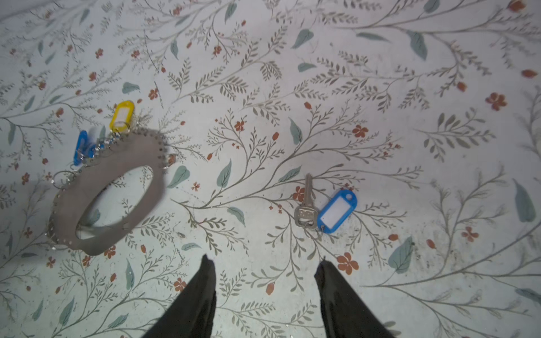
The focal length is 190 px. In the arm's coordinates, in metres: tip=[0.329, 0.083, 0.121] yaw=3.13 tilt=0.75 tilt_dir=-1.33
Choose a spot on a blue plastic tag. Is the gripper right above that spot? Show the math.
Blue plastic tag: pixel (341, 207)
Where the gripper would land: (290, 243)
Error right in the picture: about 0.053 m
Error up in the picture: about 0.034 m
Picture right, in the arm's axes = (cos(yaw), sin(yaw)) = (cos(3.13), sin(3.13)) = (-1.000, 0.012)
Picture up, in the arm's axes = (-sin(yaw), cos(yaw)) = (-0.012, -1.000)
Move = error right * picture right + error up * picture up = 0.053 * (-1.000, 0.012) + 0.034 * (-0.012, -1.000) = (-0.053, -0.033) m
New position = tip + move = (0.329, 0.083) + (-0.053, -0.033) = (0.276, 0.050) m
Distance to move = sqrt((-0.053)^2 + (-0.033)^2) = 0.062 m
Lined up (within 0.02 m)? 0.062 >= 0.02, so no
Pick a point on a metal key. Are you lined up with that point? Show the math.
Metal key: pixel (307, 213)
Where the gripper would land: (290, 243)
Error right in the picture: about 0.020 m
Error up in the picture: about 0.028 m
Picture right, in the arm's axes = (cos(yaw), sin(yaw)) = (cos(3.13), sin(3.13)) = (-1.000, 0.012)
Picture up, in the arm's axes = (-sin(yaw), cos(yaw)) = (-0.012, -1.000)
Move = error right * picture right + error up * picture up = 0.020 * (-1.000, 0.012) + 0.028 * (-0.012, -1.000) = (-0.020, -0.028) m
New position = tip + move = (0.329, 0.083) + (-0.020, -0.028) = (0.309, 0.055) m
Distance to move = sqrt((-0.020)^2 + (-0.028)^2) = 0.034 m
Lined up (within 0.02 m)? 0.034 >= 0.02, so no
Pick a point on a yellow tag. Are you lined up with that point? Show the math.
Yellow tag: pixel (124, 108)
Where the gripper would land: (290, 243)
Error right in the picture: about -0.233 m
Error up in the picture: about 0.169 m
Picture right, in the arm's axes = (cos(yaw), sin(yaw)) = (cos(3.13), sin(3.13)) = (-1.000, 0.012)
Picture up, in the arm's axes = (-sin(yaw), cos(yaw)) = (-0.012, -1.000)
Move = error right * picture right + error up * picture up = -0.233 * (-1.000, 0.012) + 0.169 * (-0.012, -1.000) = (0.231, -0.172) m
New position = tip + move = (0.329, 0.083) + (0.231, -0.172) = (0.560, -0.089) m
Distance to move = sqrt(0.231^2 + (-0.172)^2) = 0.288 m
Lined up (within 0.02 m)? 0.288 >= 0.02, so no
